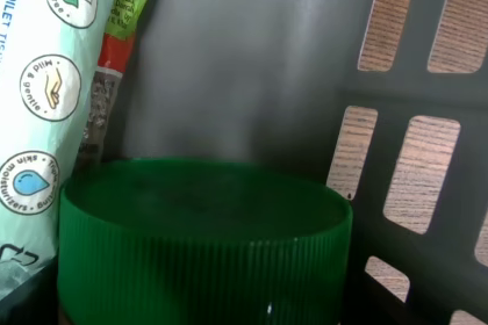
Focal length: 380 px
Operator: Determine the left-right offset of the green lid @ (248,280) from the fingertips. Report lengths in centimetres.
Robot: Right: 0.9 cm
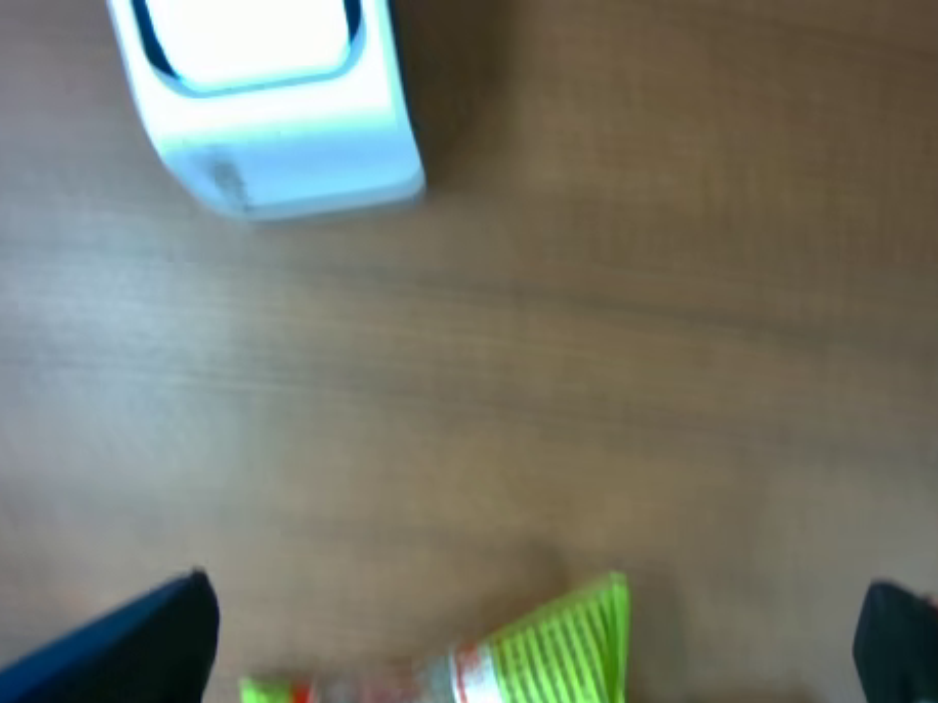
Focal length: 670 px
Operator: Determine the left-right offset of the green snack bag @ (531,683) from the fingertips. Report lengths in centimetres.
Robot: Left: 0.2 cm
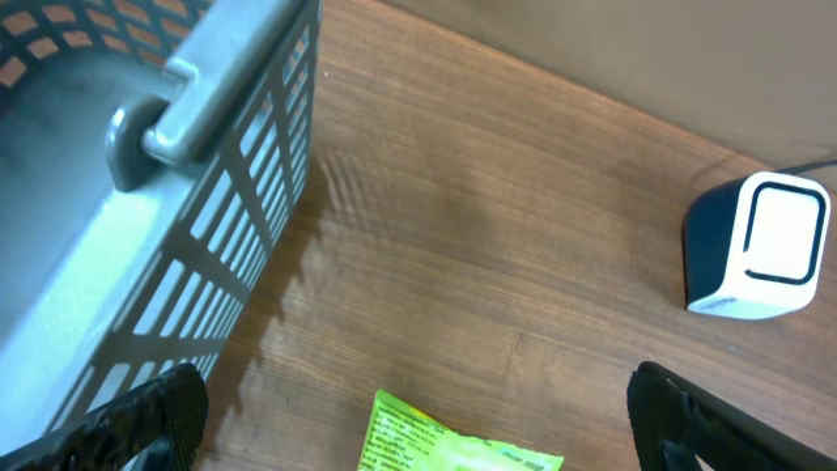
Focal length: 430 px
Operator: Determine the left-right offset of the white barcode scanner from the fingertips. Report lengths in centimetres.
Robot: Right: 28.6 cm
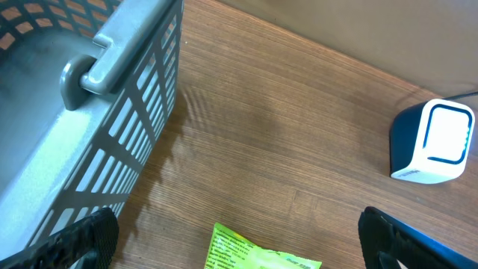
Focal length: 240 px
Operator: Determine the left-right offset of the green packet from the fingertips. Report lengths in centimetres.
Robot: Left: 0.7 cm
